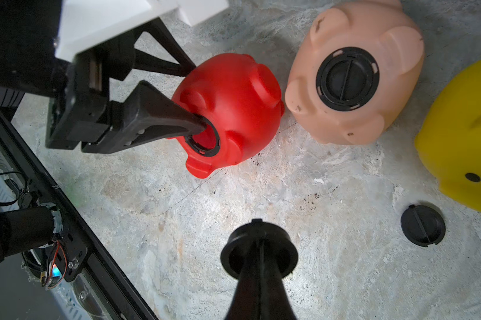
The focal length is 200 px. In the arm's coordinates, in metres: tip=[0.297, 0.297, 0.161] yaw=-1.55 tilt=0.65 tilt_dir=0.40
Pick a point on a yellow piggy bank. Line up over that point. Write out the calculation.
Yellow piggy bank: pixel (474, 137)
Where the gripper would land: (291, 203)
Gap right in the image ≈ 0.129 m
Gap up in the image ≈ 0.058 m
Image right, in the arm's axes = (cos(yaw), sin(yaw)) = (cos(-1.55), sin(-1.55)) = (0.021, -1.000)
Image up, in the arm's axes = (-sin(yaw), cos(yaw)) = (1.000, 0.021)
Move = gap right * image right + gap up * image up = 0.129 * (0.021, -1.000) + 0.058 * (1.000, 0.021) = (0.061, -0.128) m
New position = tip + move = (0.297, 0.297) + (0.061, -0.128) = (0.358, 0.169) m
Length of the move = sqrt(0.061^2 + (-0.128)^2) = 0.142 m
Lined up to begin with (within 0.02 m)? 0.142 >= 0.02, so no
